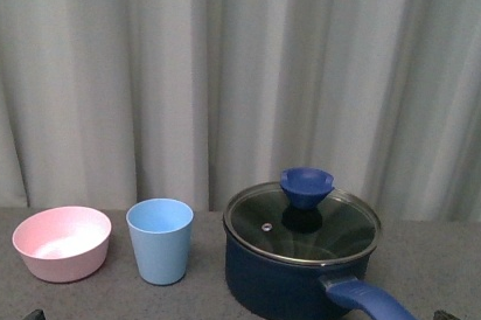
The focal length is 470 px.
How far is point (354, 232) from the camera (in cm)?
50.0
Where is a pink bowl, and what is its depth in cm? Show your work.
Location: (62, 242)
Edge pixels: (13, 244), (107, 244)
Apparent size = 107 - 13 = 94 px
Actual size ≈ 11.4 cm
Depth = focal length * actual size / apparent size = 470 * 11.4 / 94 = 57.0 cm
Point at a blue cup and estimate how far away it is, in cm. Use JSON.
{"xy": [158, 250], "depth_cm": 52.7}
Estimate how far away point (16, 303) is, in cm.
53.4
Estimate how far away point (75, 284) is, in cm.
56.4
